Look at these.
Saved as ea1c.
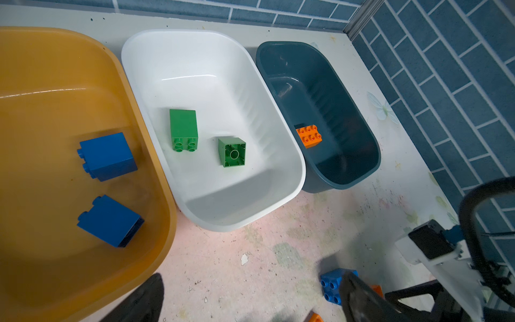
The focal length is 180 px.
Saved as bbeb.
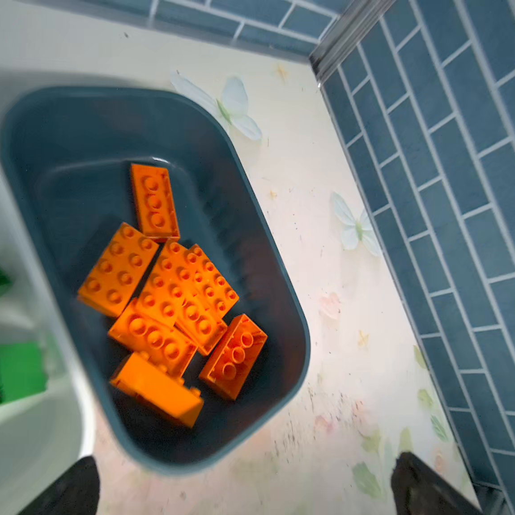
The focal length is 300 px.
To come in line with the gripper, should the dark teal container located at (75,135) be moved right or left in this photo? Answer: right
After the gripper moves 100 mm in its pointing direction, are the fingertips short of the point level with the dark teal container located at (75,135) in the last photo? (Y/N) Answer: Y
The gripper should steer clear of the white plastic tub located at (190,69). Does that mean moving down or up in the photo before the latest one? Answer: down
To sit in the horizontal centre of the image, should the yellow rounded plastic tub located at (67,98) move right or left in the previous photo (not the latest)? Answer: right
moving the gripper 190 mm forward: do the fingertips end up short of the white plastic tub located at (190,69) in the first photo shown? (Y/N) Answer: Y
